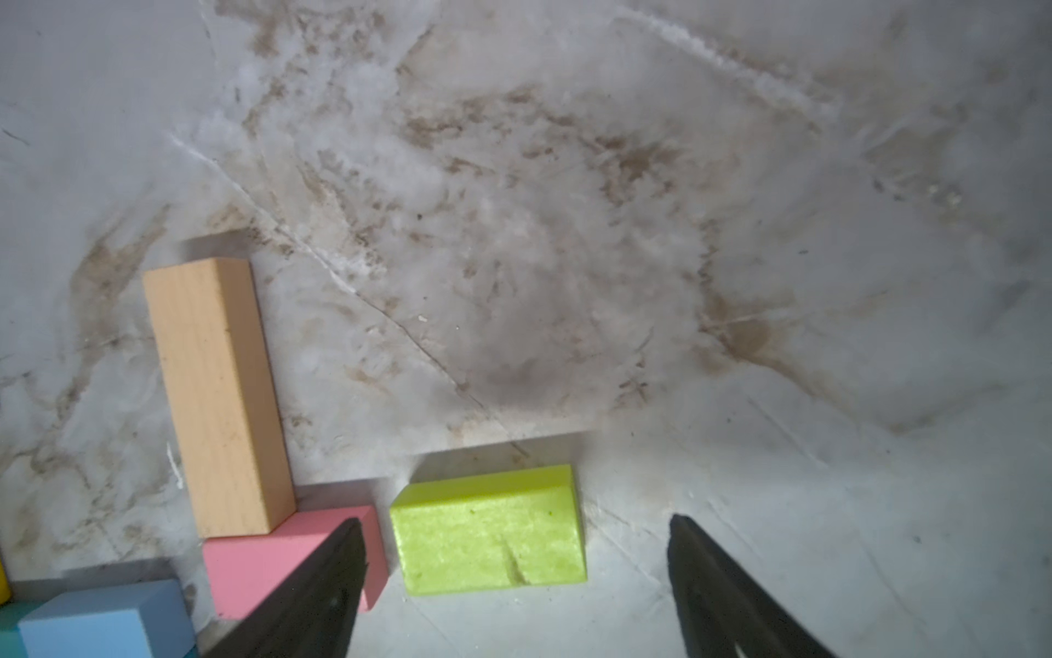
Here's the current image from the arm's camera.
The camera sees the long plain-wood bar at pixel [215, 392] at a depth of 12.4 centimetres.
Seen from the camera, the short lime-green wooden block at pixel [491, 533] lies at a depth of 11.5 centimetres.
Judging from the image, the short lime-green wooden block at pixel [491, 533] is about 6.0 centimetres long.
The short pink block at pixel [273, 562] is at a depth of 12.7 centimetres.
